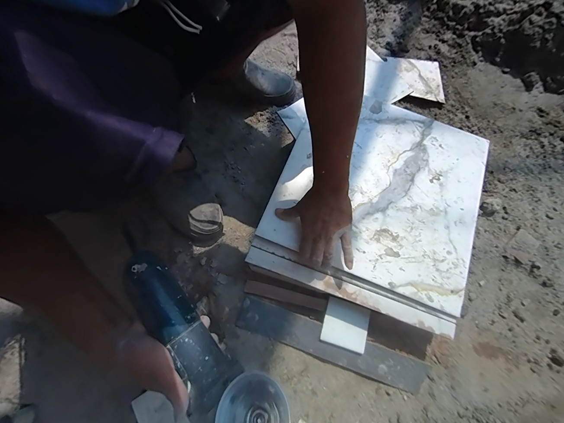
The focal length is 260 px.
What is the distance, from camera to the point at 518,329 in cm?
55.4

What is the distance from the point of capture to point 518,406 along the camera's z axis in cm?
51.1

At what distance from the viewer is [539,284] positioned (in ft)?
1.906

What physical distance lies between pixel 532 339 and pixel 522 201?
31.4 cm

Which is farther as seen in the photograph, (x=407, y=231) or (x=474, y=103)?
(x=474, y=103)

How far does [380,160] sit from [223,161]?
1.220 feet

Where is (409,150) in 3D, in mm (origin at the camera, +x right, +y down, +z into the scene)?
(276, -133, 557)

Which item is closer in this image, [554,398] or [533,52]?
[554,398]

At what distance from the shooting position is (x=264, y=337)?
1.678 ft

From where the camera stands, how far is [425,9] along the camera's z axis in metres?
0.804

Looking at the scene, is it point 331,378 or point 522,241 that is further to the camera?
point 522,241

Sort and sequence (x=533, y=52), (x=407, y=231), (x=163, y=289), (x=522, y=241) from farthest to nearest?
1. (x=533, y=52)
2. (x=522, y=241)
3. (x=407, y=231)
4. (x=163, y=289)

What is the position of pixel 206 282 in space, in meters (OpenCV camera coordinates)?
(-0.160, 0.151, 0.543)

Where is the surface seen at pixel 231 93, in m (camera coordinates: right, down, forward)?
(-0.134, -0.312, 0.677)

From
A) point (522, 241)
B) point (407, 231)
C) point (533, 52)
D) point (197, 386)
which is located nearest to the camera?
point (197, 386)

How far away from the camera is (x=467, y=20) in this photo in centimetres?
76.6

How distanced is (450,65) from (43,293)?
104.3 centimetres

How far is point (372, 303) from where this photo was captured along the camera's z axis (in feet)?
1.545

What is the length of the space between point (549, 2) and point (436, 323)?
906 millimetres

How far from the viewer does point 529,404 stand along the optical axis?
51.5 centimetres

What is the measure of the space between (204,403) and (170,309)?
4.43 inches

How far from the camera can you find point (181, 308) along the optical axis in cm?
32.7

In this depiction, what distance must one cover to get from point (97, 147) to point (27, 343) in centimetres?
59.5
